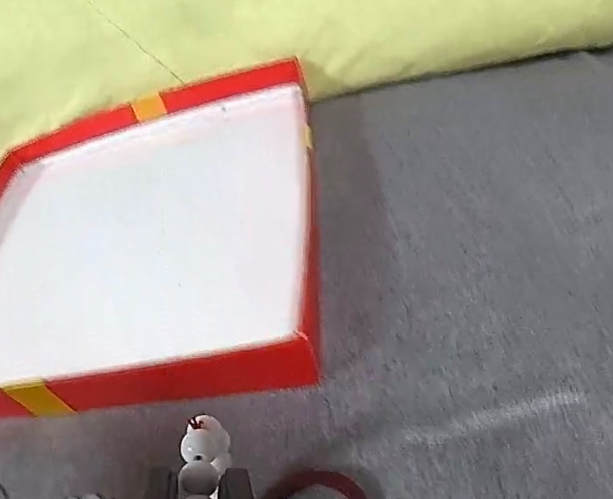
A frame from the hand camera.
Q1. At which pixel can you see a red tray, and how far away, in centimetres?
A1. (94, 398), 21.9 centimetres

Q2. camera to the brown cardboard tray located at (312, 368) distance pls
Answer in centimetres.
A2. not in this picture

